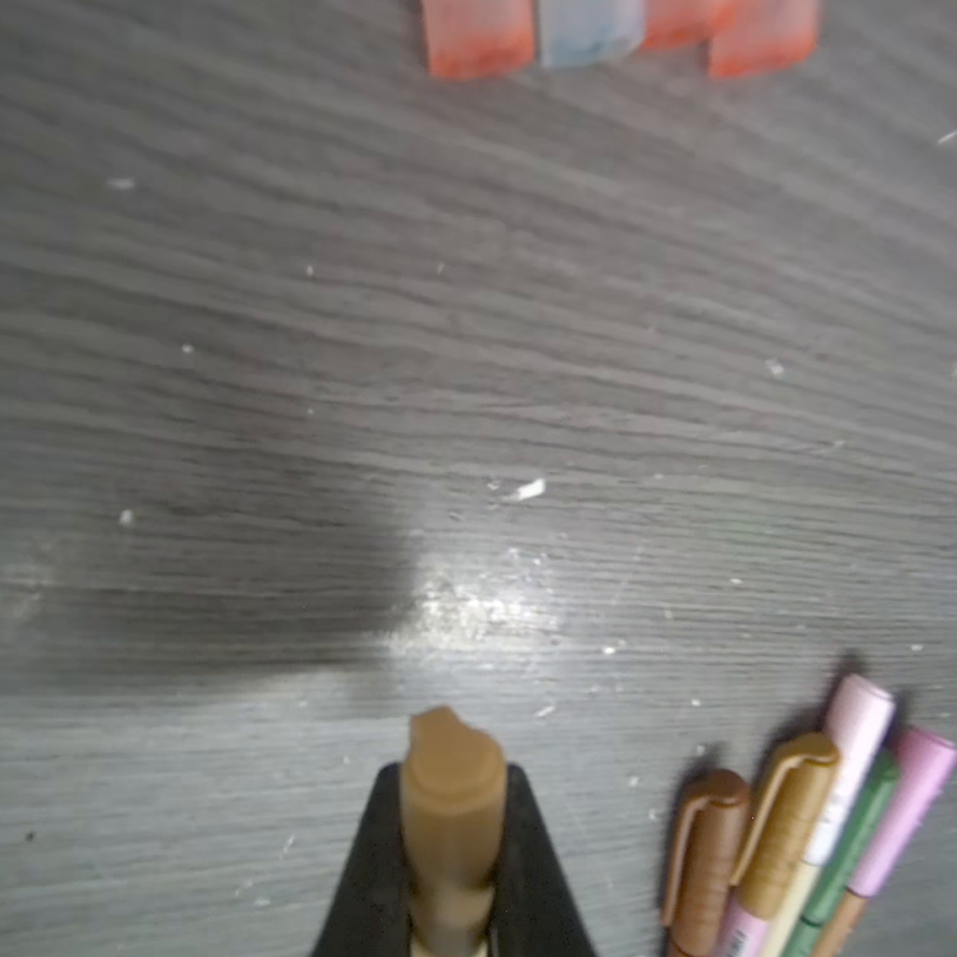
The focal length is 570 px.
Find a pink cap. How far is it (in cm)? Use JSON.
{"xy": [927, 757], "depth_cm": 17.1}
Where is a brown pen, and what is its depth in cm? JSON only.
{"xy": [714, 809], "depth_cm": 15.2}
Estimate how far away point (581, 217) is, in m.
0.10
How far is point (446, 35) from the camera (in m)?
0.08
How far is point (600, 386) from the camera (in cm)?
11.3
